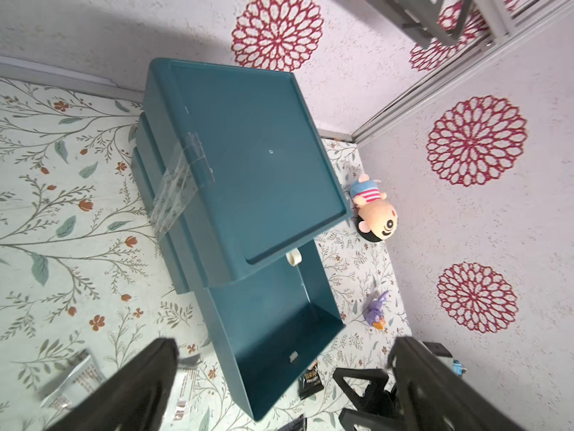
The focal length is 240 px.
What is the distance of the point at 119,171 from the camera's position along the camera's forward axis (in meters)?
0.376

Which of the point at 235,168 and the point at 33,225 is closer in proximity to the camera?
the point at 235,168

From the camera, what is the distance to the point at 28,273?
290 mm

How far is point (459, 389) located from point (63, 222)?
1.408ft

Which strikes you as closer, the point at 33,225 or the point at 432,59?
the point at 33,225

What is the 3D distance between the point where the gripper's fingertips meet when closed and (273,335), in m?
0.311

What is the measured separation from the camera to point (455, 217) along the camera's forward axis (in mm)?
642

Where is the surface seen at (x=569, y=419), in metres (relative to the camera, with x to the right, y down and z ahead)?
(0.610, 0.410, 0.513)

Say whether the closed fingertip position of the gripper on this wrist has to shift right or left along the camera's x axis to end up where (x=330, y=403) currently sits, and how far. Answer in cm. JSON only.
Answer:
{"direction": "right", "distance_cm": 8.5}

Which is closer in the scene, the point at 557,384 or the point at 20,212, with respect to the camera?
the point at 20,212

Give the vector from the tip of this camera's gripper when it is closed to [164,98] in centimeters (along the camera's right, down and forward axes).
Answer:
(-11.1, -14.8, 12.0)

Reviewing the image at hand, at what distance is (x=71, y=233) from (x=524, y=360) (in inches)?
36.47

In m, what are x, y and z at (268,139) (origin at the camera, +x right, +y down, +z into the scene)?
(-0.021, -0.081, 0.271)

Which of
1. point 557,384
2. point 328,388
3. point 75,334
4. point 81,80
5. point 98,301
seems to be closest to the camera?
point 75,334

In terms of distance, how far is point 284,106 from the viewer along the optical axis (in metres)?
0.301

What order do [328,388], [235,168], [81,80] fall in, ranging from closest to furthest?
[235,168] < [81,80] < [328,388]

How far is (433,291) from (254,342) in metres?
0.593

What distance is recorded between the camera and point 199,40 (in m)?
0.393

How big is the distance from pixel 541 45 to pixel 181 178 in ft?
2.407

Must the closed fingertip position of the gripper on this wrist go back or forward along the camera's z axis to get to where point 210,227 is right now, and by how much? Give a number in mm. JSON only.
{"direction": "forward", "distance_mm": 122}

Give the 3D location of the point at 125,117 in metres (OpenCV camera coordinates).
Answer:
(-0.268, -0.152, 0.402)

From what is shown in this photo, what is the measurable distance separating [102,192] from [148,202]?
0.070 meters

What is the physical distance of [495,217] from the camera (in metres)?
0.573

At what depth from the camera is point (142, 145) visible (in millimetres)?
296

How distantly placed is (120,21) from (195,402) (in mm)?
519

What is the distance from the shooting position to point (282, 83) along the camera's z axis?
31.0 centimetres

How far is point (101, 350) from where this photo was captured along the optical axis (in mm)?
309
